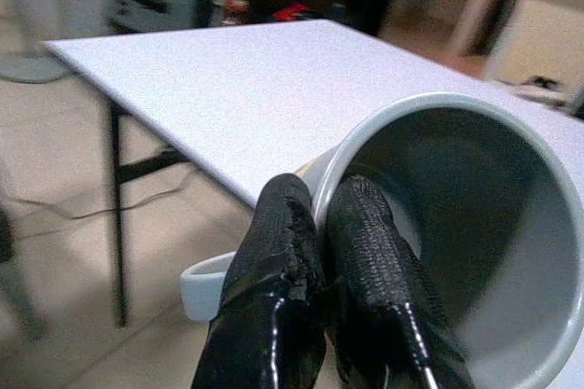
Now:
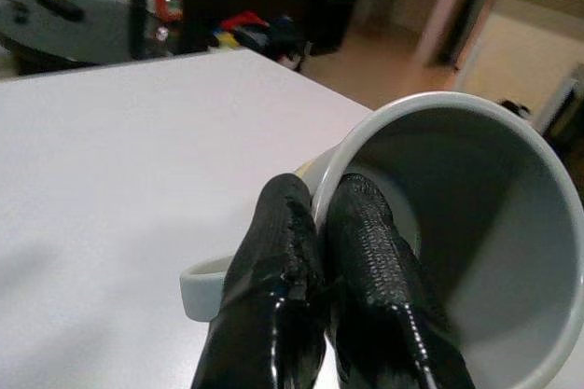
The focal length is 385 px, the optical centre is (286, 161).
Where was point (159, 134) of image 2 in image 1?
[280, 62]
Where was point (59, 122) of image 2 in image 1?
[223, 53]
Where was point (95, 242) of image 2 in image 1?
[267, 101]
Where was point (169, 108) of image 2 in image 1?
[280, 50]
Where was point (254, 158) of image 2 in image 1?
[339, 77]
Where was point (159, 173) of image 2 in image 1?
[287, 79]
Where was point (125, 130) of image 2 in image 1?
[260, 59]
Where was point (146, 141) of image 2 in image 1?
[274, 64]
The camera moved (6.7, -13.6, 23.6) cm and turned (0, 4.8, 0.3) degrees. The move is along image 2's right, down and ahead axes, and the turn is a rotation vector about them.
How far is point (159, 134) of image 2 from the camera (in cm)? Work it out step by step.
In image 1: (280, 62)
Lens distortion: small
Without the rotation = (280, 62) rotated by (0, -4.8, -0.3) degrees = (247, 62)
Shift in x = 247 - 159 = 88 px
Pixels from centre = 247 - 286 = -39 px
Depth = (focal length · move right - pixels from centre · move ahead) / shift = (385 · 6.7 - (-39) · 23.6) / 88 = (2579.5 - (-920.4)) / 88 = 3499.9 / 88 = 39.8 cm
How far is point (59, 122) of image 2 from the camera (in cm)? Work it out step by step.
In image 1: (223, 53)
Lens distortion: small
Without the rotation = (223, 53) rotated by (0, -4.8, -0.3) degrees = (189, 52)
Shift in x = 189 - 59 = 130 px
Pixels from centre = 189 - 286 = -97 px
Depth = (focal length · move right - pixels from centre · move ahead) / shift = (385 · 6.7 - (-97) · 23.6) / 130 = (2579.5 - (-2289.2)) / 130 = 4868.7 / 130 = 37.5 cm
